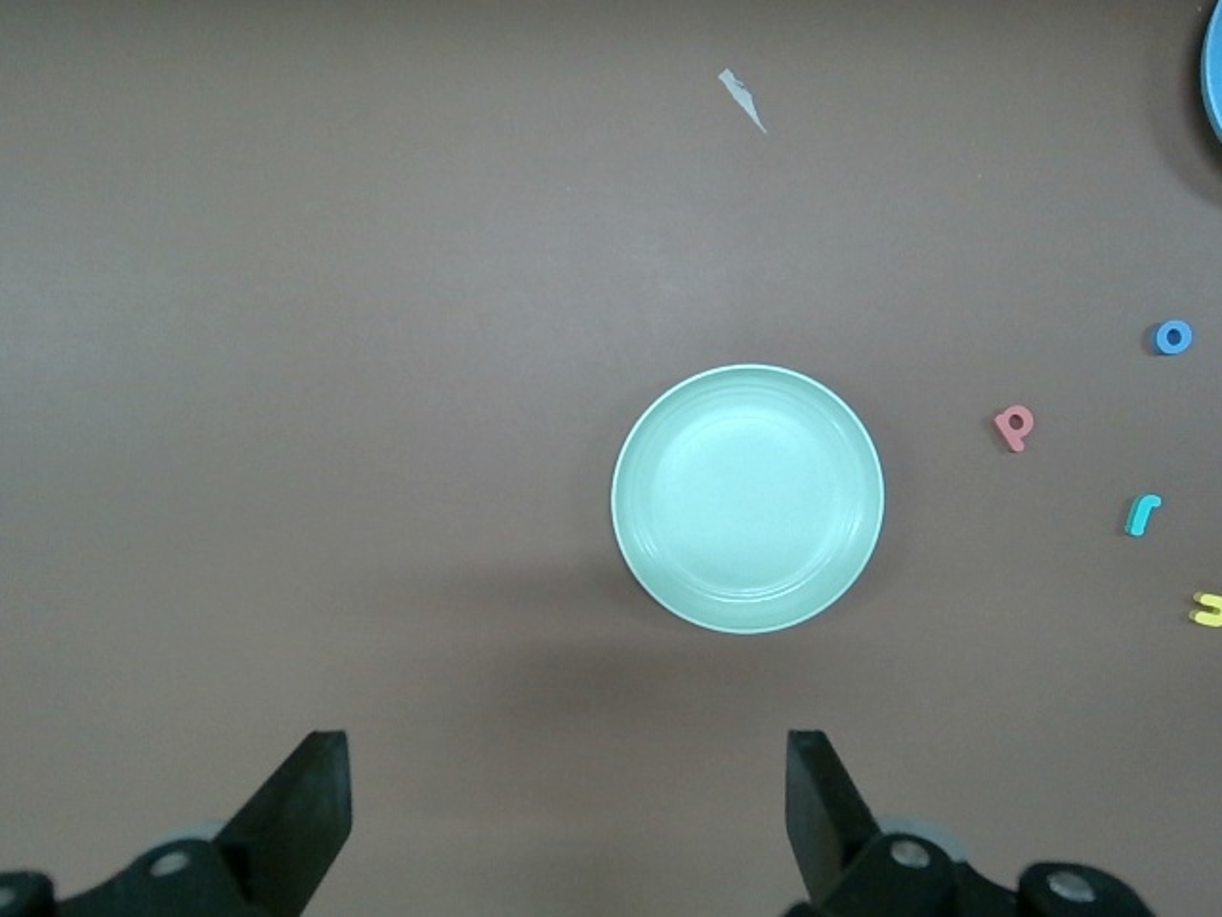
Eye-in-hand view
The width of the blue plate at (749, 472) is 197mm.
